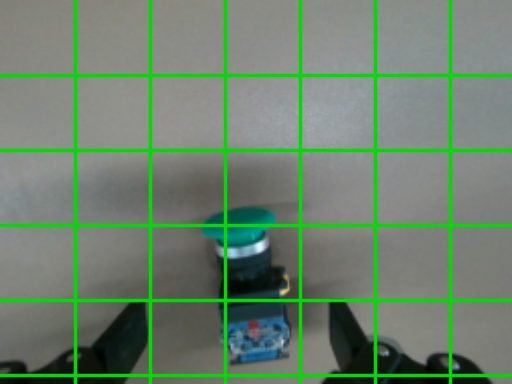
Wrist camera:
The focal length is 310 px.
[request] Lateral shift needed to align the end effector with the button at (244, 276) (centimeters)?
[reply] right 0.4 cm
